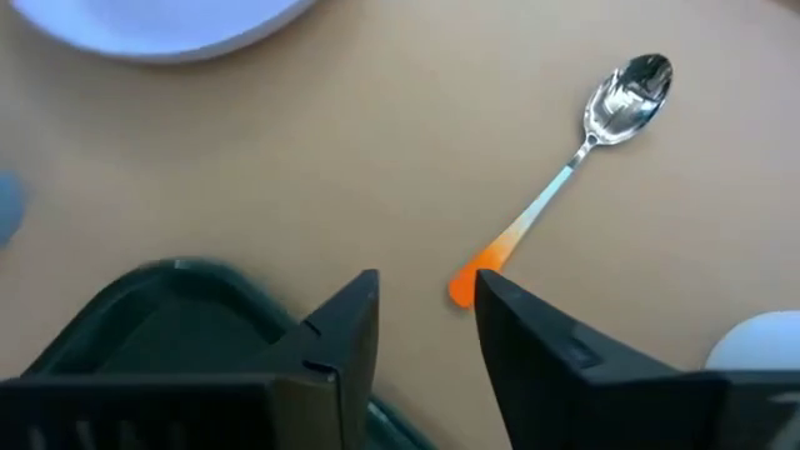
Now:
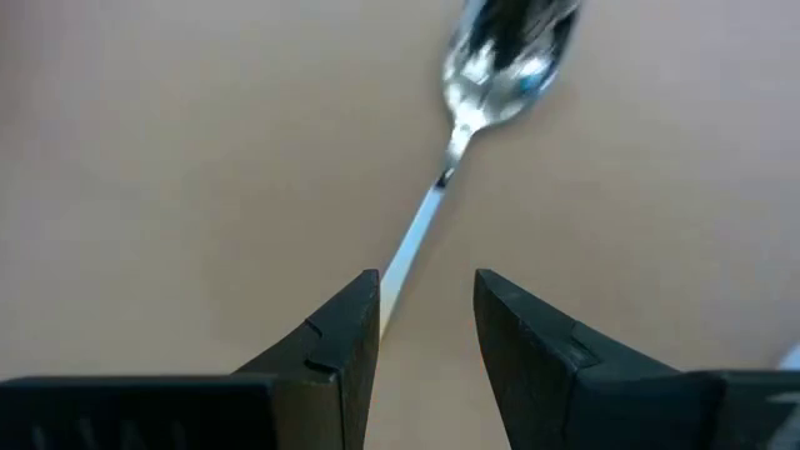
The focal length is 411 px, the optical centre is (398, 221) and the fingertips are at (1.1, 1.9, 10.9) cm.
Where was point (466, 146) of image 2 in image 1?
[589, 152]
